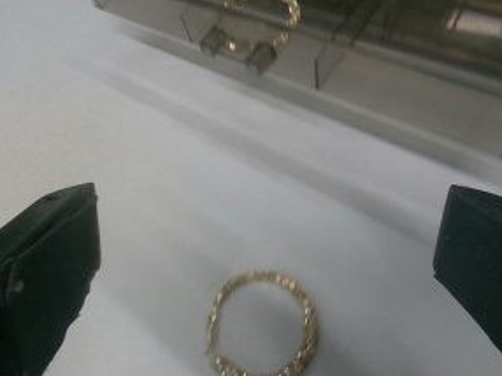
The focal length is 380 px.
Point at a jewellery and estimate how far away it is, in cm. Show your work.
Pixel: (262, 276)
Edge pixels: (207, 331), (316, 331)
Size in the image = 316 - 207 = 109 px
True size ~ 4.2 cm
Depth = focal length * true size / size in the image = 380 * 4.2 / 109 = 14.6 cm
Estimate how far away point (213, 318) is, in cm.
15.3
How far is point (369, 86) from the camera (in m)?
0.139
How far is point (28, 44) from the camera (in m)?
0.280
